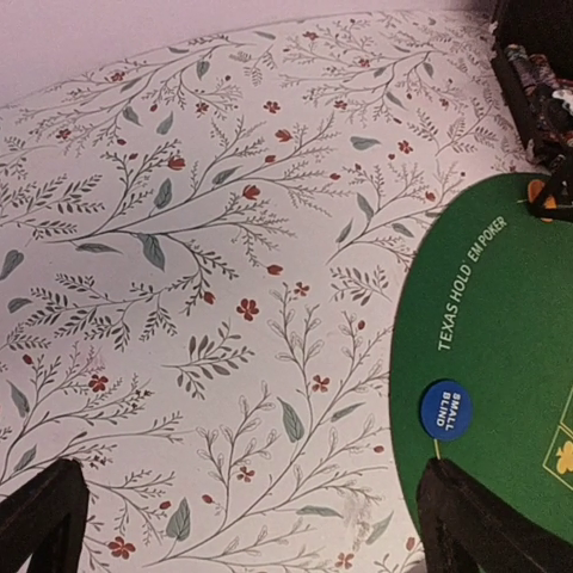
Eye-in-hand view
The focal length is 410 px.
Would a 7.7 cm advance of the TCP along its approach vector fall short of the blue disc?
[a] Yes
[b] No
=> [a]
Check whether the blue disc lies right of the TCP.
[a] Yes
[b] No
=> [a]
